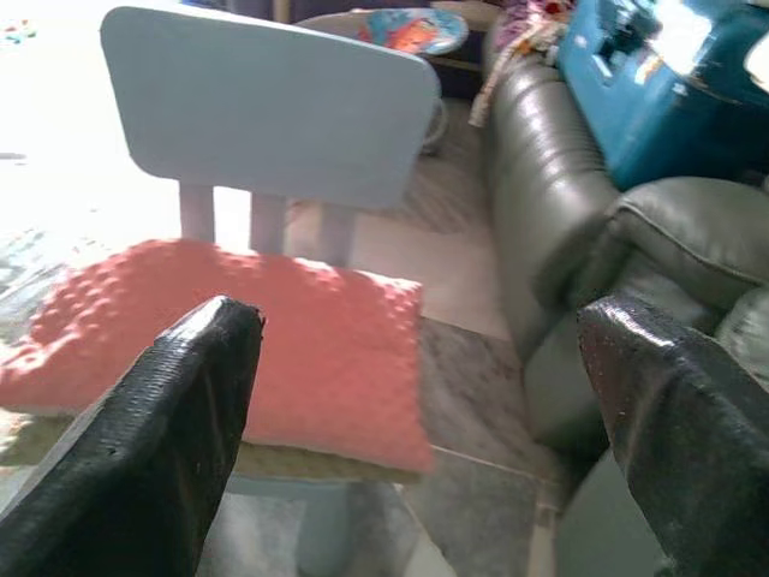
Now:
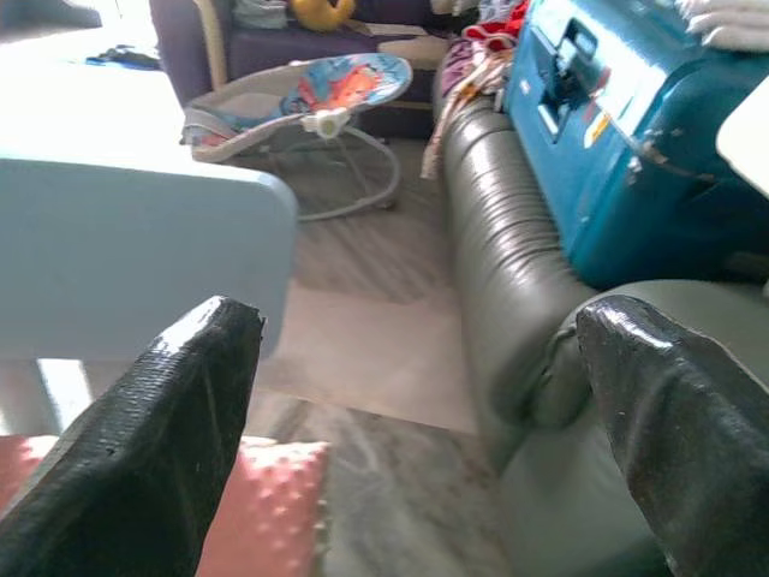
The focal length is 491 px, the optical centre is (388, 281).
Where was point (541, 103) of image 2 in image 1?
[595, 54]
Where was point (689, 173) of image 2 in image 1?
[721, 98]
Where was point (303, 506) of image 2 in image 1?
[413, 313]
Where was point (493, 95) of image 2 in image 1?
[545, 52]
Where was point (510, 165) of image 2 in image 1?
[558, 108]
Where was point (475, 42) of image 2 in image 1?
[532, 5]
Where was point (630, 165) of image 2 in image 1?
[678, 92]
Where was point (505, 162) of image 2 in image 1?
[554, 106]
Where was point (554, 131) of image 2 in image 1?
[606, 75]
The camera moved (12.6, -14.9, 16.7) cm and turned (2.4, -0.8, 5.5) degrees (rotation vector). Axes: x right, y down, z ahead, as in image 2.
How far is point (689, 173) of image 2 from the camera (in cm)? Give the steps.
Same point in image 1: (721, 98)
Lens distortion: small
Corrected for the turn = (721, 98) rotated by (-2.4, 0.8, -5.5) degrees = (708, 89)
Disparity in y = 89 - 173 = -84 px
Pixels from centre = 89 - 281 = -192 px
Depth = (focal length * move down - pixels from centre * move ahead) / disparity = (491 * (-14.9) - (-192) * 16.7) / (-84) = (-7315.9 - (-3206.4)) / (-84) = -4109.5 / (-84) = 48.9 cm
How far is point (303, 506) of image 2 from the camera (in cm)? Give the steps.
Same point in image 1: (413, 313)
Lens distortion: small
Corrected for the turn = (413, 313) rotated by (-2.4, 0.8, -5.5) degrees = (424, 331)
Disparity in y = 331 - 506 = -175 px
Pixels from centre = 331 - 281 = 50 px
Depth = (focal length * move down - pixels from centre * move ahead) / disparity = (491 * (-14.9) - 50 * 16.7) / (-175) = (-7315.9 - 835) / (-175) = -8150.9 / (-175) = 46.6 cm
